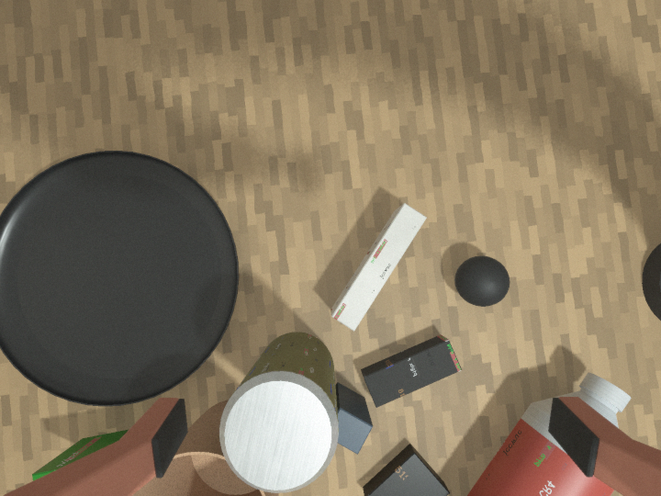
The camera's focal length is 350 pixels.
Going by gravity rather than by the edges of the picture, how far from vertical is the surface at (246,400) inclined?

~89°

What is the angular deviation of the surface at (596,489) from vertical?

~83°

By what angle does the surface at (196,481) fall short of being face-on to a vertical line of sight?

~86°

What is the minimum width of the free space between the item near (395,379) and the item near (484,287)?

~0.035 meters

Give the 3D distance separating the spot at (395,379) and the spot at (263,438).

~0.135 meters

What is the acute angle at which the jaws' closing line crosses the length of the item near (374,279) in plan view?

~57°

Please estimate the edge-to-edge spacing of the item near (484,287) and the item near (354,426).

~0.121 meters

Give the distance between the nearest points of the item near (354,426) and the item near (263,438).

~0.004 meters

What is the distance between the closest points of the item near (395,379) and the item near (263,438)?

~0.024 meters

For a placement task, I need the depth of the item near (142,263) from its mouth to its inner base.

~0.013 meters

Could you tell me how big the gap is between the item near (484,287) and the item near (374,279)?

~0.050 meters

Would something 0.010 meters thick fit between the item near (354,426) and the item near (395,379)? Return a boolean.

false

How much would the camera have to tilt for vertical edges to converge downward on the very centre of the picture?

~3°

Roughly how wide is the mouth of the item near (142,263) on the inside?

~0.216 meters

